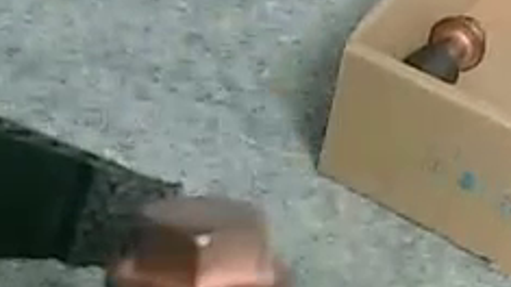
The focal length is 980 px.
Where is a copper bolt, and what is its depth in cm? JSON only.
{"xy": [455, 44], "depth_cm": 32.9}
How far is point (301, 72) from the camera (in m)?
0.340
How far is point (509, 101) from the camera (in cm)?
34.3
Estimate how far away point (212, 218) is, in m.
0.101
